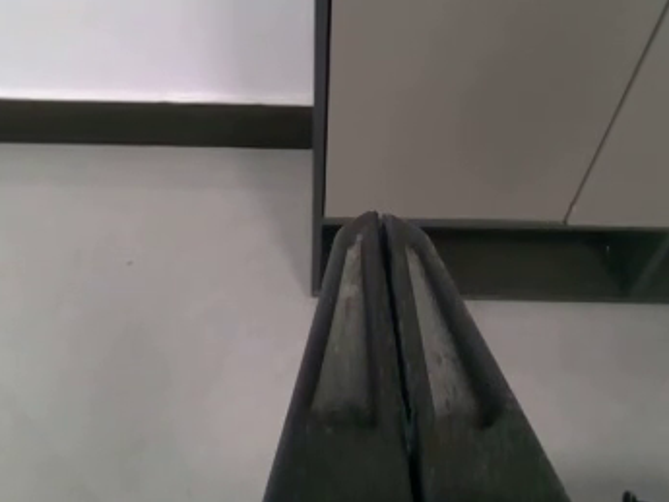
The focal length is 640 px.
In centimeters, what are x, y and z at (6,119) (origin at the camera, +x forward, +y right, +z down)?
(66.4, -34.4, -13.9)

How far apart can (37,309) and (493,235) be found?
1.410 ft

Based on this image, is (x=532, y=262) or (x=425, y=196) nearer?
(x=425, y=196)

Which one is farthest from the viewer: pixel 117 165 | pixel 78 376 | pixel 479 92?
pixel 117 165

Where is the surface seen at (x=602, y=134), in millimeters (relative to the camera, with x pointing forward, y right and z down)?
(440, 186, -81)

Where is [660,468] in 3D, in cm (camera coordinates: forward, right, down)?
(49.4, 25.8, 17.2)

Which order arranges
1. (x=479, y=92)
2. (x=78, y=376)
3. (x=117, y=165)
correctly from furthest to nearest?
(x=117, y=165) → (x=78, y=376) → (x=479, y=92)

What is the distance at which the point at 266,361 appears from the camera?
1.761 ft

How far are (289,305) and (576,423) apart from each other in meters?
0.263

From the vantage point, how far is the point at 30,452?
0.471 metres

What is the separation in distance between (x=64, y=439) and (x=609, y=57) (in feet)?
1.535

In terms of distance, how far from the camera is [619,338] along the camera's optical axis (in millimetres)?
574

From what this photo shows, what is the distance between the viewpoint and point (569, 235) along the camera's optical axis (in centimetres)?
62.9

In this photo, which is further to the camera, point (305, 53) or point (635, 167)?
point (305, 53)

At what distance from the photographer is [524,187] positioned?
47.4 centimetres

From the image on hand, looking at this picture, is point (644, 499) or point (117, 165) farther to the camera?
point (117, 165)

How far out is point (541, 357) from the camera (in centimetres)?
55.4

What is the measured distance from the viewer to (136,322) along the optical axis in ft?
1.814

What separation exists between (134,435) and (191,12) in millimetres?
380

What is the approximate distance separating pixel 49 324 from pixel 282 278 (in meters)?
0.208

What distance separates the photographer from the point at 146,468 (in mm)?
469

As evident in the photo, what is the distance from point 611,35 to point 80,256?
18.81 inches

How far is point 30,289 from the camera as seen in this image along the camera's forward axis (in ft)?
1.863
